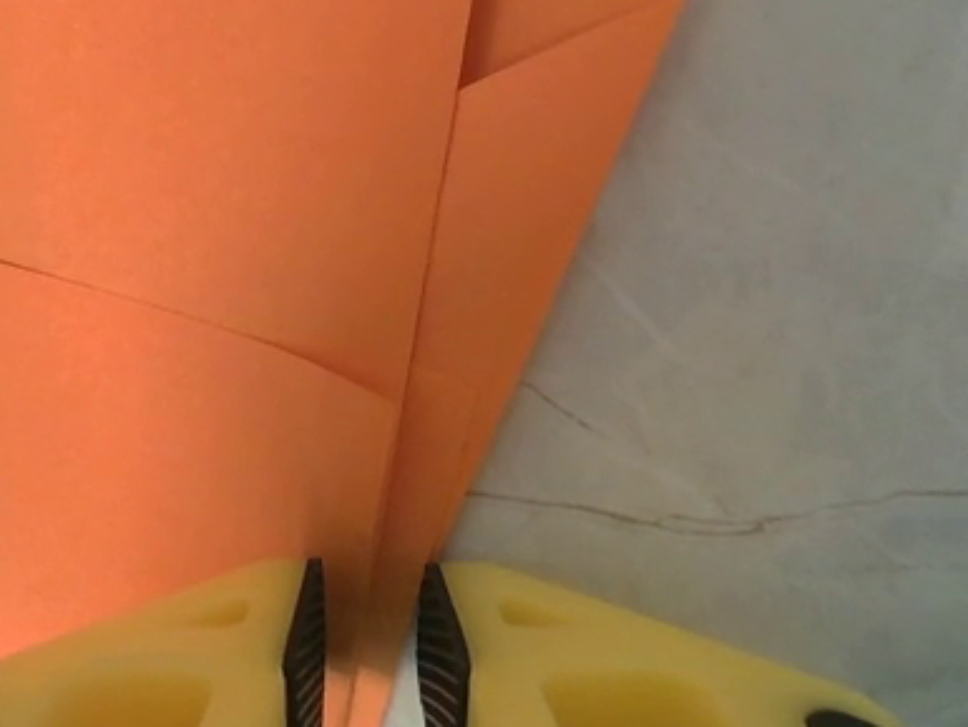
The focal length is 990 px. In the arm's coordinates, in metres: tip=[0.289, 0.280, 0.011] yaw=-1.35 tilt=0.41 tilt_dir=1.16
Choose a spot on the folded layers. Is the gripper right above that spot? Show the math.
Folded layers: pixel (74, 8)
Going straight down, the gripper lands at: (378, 610)
Gap right in the picture ≈ -0.025 m
Gap up in the picture ≈ 0.056 m
Picture right, in the arm's axes = (cos(yaw), sin(yaw)) = (cos(-1.35), sin(-1.35)) = (0.219, -0.976)
Picture up, in the arm's axes = (-sin(yaw), cos(yaw)) = (0.976, 0.219)
Move = gap right × picture right + gap up × picture up = -0.025 × (0.219, -0.976) + 0.056 × (0.976, 0.219) = (0.049, 0.037) m
New position = tip + move = (0.289, 0.280) + (0.049, 0.037) = (0.338, 0.317) m
Length of the move = √(0.049² + 0.037²) = 0.061 m
Lined up (within 0.02 m)? 0.061 ≥ 0.02, so no
